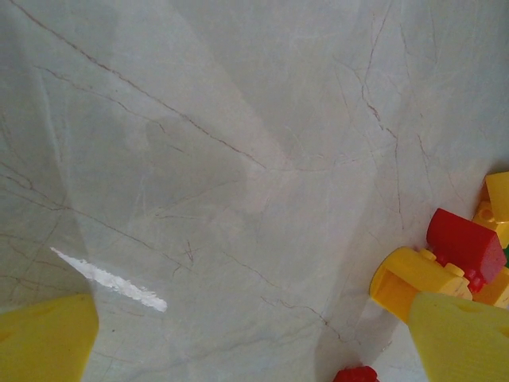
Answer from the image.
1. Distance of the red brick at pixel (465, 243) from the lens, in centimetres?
17.2
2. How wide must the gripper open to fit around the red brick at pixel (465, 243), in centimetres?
2.8
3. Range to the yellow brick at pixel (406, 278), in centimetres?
16.5
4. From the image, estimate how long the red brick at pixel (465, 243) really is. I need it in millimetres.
52
